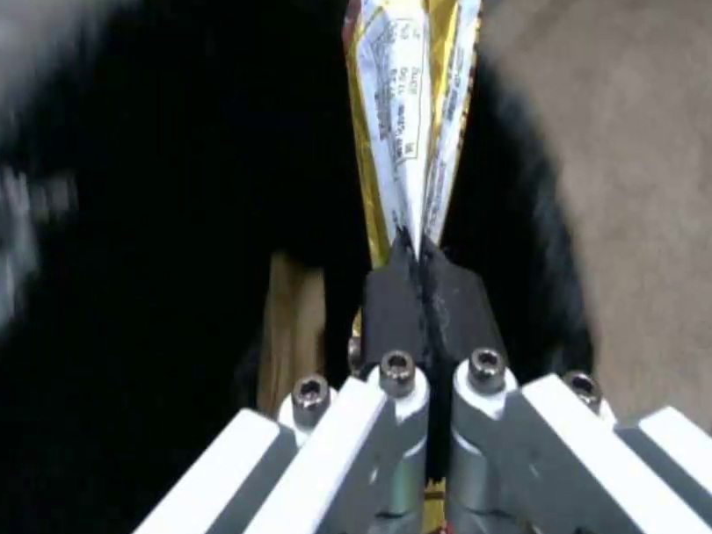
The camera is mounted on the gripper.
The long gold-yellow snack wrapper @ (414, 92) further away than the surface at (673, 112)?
no
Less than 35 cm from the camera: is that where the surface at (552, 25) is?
no
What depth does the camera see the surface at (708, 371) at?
48.2 cm from the camera.
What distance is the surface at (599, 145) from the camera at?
Maybe 67.1 cm.
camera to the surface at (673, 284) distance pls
Approximately 53.9 cm.
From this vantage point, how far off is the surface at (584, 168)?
65.1 cm.
